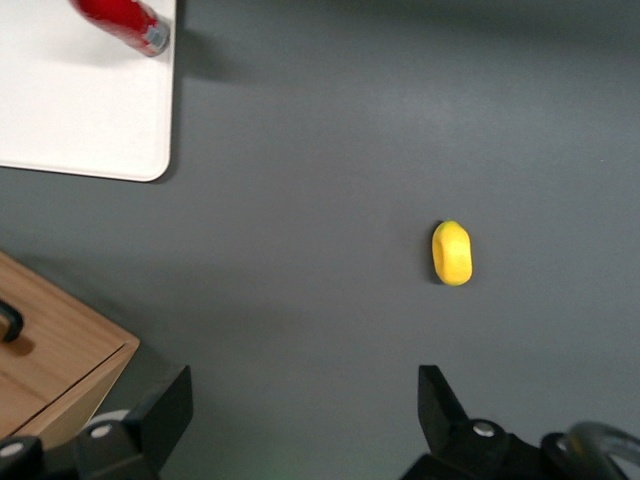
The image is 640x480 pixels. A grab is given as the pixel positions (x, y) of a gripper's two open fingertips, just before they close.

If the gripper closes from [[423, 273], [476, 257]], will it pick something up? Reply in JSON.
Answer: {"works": true}

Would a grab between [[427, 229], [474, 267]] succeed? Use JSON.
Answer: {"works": true}

